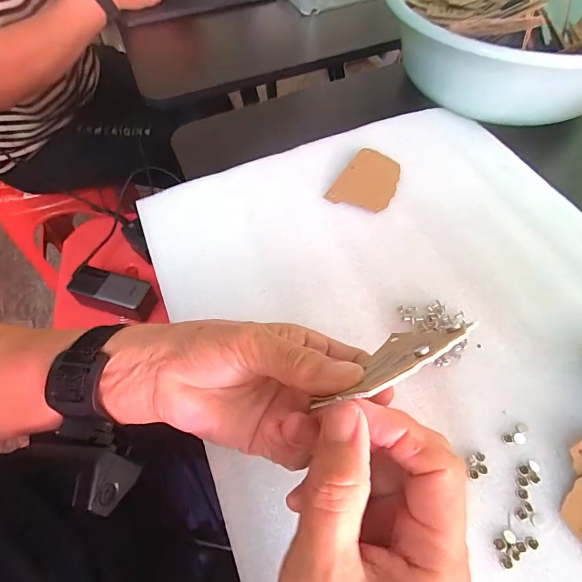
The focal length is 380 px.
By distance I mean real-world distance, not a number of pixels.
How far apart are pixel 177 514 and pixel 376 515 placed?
0.24 meters

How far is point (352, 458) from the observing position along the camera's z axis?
141mm

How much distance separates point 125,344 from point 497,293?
10.91 inches

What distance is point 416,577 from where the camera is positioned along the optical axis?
128 millimetres

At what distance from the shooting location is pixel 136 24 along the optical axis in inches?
24.20

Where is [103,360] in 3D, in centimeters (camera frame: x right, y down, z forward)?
(-11.0, 4.1, 22.1)

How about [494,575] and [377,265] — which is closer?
[494,575]

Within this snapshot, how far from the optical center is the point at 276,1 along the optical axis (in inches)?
24.60

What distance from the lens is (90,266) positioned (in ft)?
2.12

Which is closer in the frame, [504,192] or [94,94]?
[504,192]

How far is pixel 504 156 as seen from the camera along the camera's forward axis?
0.39 meters

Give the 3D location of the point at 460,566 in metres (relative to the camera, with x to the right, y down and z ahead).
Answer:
(0.059, 0.096, 0.130)

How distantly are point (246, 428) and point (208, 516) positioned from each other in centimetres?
18.3

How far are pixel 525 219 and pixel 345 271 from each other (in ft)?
0.58

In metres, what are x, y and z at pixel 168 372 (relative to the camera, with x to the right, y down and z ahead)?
(-0.068, 0.045, 0.207)

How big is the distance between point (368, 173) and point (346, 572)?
0.32 m

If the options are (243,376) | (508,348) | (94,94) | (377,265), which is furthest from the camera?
(94,94)

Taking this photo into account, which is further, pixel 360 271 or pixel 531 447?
pixel 360 271

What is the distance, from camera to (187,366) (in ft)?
0.66

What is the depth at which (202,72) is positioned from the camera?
2.185 feet

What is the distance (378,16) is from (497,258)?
1.609 feet

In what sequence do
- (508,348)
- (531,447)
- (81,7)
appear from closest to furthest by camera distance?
(531,447) → (508,348) → (81,7)

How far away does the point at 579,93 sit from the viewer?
35.9cm
